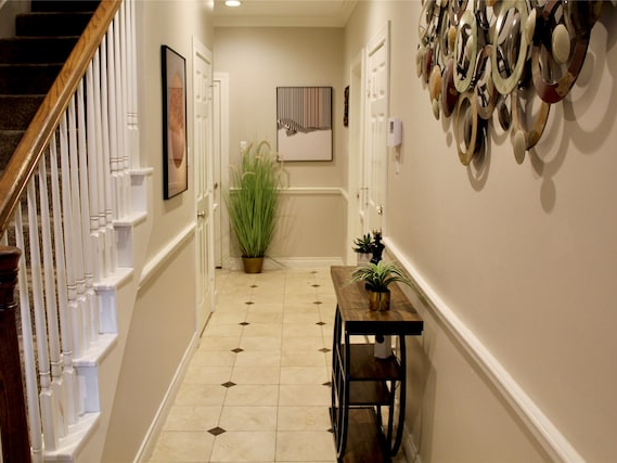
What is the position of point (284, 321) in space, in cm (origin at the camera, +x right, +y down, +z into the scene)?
(-20, 75, 504)

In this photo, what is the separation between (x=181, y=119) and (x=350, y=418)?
6.62ft

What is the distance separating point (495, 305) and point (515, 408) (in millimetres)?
308

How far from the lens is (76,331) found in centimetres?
188

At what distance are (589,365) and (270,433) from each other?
2288mm

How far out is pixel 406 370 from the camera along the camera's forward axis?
2905 mm

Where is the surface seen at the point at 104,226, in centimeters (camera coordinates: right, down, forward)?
(-72, -2, 214)

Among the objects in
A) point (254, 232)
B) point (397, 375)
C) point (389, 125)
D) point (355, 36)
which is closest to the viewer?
point (397, 375)

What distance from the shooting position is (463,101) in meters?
1.98

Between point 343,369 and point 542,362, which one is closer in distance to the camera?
point 542,362

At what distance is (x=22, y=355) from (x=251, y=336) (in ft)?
8.62

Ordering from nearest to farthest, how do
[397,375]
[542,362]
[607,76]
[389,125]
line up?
[607,76] < [542,362] < [397,375] < [389,125]

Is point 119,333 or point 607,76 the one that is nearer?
point 607,76

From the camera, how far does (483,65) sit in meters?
1.75

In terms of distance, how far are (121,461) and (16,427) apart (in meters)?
1.27

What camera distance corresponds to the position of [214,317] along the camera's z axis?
513 centimetres

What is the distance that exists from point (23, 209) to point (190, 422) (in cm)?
142

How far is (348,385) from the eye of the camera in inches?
101

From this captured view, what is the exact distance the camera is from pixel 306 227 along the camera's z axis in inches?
274

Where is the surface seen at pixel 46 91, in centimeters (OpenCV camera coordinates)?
(-148, -79, 345)

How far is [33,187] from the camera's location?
1601 mm

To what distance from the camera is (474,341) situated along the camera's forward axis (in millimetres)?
1858

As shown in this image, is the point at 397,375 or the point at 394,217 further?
the point at 394,217
